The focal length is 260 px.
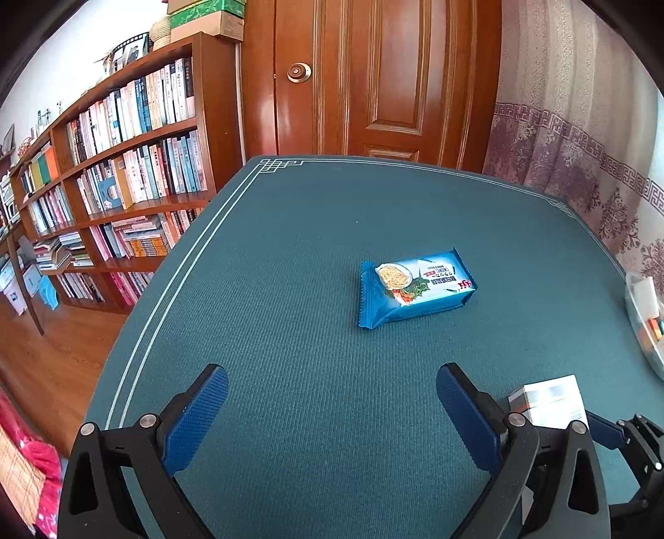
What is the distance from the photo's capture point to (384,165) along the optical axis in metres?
0.419

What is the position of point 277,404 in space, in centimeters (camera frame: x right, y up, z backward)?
(-3.4, -6.9, -14.4)

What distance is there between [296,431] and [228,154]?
789 millimetres

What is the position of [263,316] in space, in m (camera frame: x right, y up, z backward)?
(-0.054, -0.019, -0.189)

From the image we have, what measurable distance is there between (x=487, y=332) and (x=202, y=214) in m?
0.348

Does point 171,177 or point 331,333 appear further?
point 171,177

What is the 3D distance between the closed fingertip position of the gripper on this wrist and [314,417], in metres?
0.042

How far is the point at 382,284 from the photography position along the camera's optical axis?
185 mm

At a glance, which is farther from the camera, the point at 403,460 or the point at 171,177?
the point at 171,177

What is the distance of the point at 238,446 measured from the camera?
122mm

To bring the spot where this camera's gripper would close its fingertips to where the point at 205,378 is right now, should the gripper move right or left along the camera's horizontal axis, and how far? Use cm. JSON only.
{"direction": "left", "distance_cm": 5.3}

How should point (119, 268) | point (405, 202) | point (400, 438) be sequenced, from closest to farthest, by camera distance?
point (400, 438) < point (405, 202) < point (119, 268)

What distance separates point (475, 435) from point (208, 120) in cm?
75.8

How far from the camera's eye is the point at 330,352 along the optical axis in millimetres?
170

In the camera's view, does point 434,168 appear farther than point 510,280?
Yes

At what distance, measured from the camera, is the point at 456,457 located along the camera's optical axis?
0.383 ft

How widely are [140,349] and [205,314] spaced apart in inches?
2.59

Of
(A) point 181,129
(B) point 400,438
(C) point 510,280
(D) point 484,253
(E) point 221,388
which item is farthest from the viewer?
(A) point 181,129

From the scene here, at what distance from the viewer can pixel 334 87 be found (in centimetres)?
60.0

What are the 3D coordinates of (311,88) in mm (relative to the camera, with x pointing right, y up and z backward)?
(-68, 626, -600)

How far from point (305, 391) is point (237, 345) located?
0.060m

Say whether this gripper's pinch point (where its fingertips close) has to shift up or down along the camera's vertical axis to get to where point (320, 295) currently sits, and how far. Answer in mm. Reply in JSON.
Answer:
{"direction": "up", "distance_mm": 32}

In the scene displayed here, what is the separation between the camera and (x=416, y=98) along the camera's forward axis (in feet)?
1.999

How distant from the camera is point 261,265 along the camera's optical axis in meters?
0.229

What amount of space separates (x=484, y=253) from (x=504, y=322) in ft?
0.326

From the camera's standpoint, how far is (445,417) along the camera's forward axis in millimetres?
136

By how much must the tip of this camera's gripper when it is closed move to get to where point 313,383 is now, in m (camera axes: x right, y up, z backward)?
(-0.012, -0.023, -0.024)
